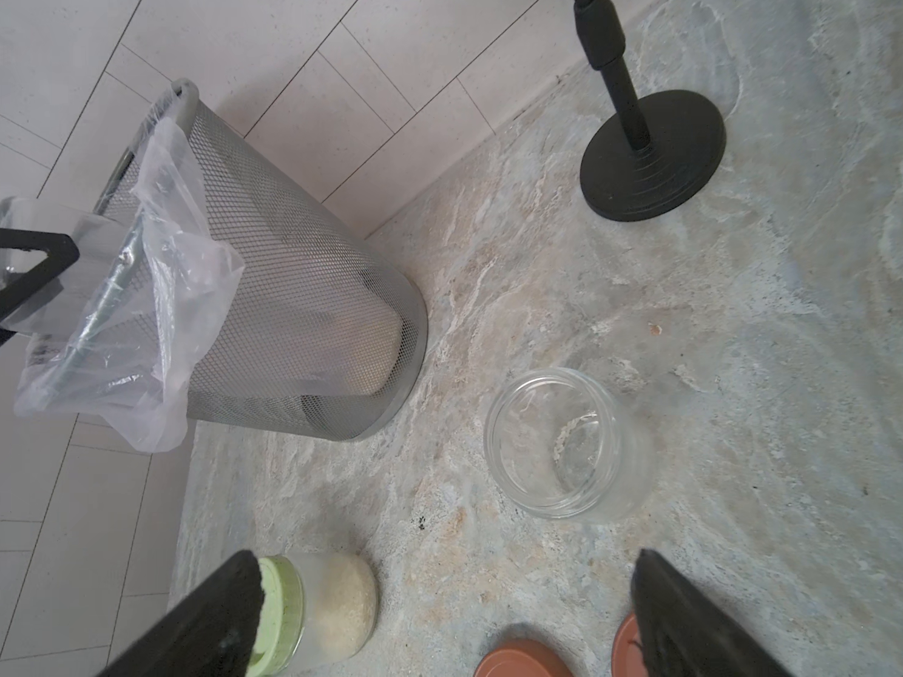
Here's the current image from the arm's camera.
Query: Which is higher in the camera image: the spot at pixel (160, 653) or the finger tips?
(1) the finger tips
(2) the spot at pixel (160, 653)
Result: (1) the finger tips
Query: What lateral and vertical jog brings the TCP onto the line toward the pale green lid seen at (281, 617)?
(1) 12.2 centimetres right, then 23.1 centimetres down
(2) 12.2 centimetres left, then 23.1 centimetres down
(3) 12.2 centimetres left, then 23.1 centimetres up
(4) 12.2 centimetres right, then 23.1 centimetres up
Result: (2) 12.2 centimetres left, then 23.1 centimetres down
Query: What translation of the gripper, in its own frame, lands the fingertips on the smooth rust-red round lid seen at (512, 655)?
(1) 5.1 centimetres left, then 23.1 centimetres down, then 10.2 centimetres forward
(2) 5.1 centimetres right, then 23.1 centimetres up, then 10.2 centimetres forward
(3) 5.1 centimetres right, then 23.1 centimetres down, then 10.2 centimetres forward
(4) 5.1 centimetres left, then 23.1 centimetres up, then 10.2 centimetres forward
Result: (3) 5.1 centimetres right, then 23.1 centimetres down, then 10.2 centimetres forward
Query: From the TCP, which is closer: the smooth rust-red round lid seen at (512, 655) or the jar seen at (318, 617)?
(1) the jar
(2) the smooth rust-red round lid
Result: (2) the smooth rust-red round lid
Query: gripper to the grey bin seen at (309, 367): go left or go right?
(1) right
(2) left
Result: (2) left
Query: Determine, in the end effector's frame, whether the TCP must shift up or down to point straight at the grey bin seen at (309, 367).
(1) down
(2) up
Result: (1) down
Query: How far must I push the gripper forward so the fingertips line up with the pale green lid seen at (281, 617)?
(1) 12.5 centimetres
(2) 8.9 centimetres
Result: (1) 12.5 centimetres
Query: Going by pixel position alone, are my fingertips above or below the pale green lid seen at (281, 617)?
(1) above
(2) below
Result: (1) above
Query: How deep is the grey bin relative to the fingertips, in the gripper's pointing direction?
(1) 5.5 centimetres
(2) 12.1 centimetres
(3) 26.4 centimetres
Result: (3) 26.4 centimetres
